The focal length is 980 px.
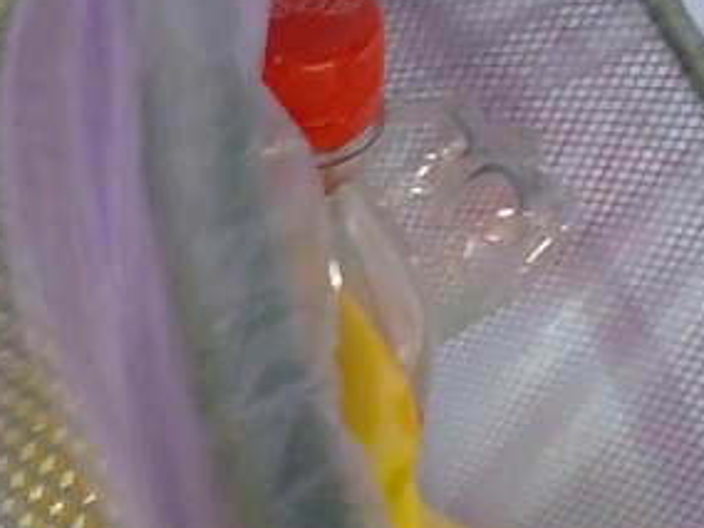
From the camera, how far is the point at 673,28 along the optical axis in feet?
0.905

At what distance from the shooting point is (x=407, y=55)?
262 mm

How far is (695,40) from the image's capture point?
27.9 cm

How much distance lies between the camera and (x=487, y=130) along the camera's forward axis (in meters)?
0.268

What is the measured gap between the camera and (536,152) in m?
0.275

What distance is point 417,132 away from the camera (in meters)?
0.259

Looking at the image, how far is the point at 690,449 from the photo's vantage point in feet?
0.937

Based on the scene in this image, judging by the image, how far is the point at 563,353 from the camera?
299 millimetres
